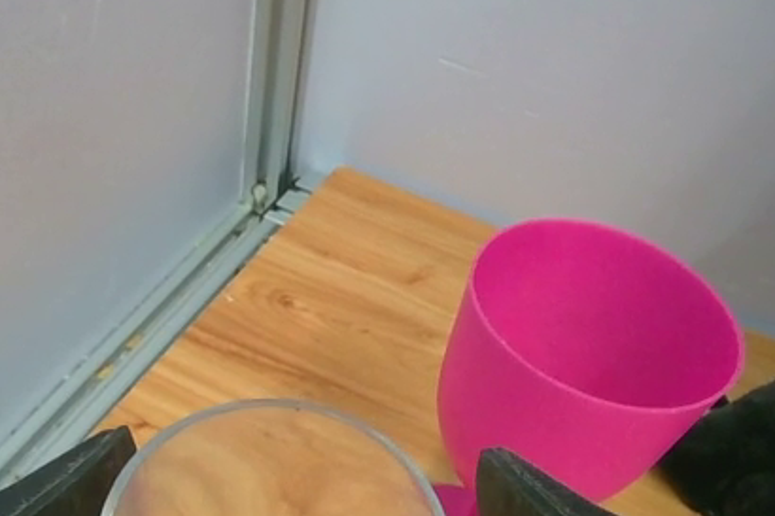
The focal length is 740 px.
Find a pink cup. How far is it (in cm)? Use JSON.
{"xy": [590, 346], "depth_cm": 27.4}
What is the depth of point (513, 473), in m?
0.129
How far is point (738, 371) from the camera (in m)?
0.212
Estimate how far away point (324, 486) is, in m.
0.145
